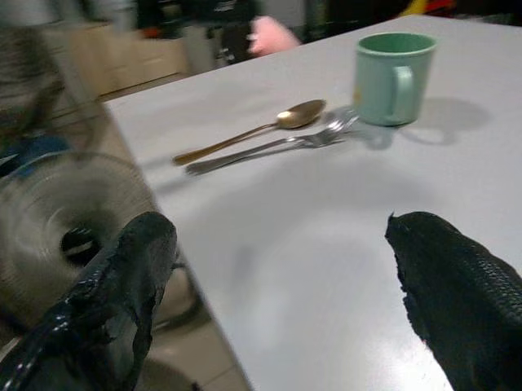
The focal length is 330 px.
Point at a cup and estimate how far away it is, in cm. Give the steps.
Pixel: (394, 60)
Endpoints: (355, 76), (426, 81)
Apparent size = √((426 - 355)² + (81 - 76)²) = 71 px
Actual size ≈ 7.1 cm
Distance from the camera = focal length · actual size / apparent size = 330 · 7.1 / 71 = 33.0 cm
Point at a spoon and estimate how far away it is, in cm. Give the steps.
Pixel: (305, 113)
Endpoints: (176, 165), (325, 105)
Apparent size = √((325 - 176)² + (165 - 105)²) = 161 px
Actual size ≈ 18.6 cm
Distance from the camera = focal length · actual size / apparent size = 330 · 18.6 / 161 = 38.1 cm
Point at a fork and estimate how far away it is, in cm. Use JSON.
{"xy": [329, 136], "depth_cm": 36.9}
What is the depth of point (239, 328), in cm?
20.8
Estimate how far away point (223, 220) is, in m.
0.29
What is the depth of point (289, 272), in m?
0.24
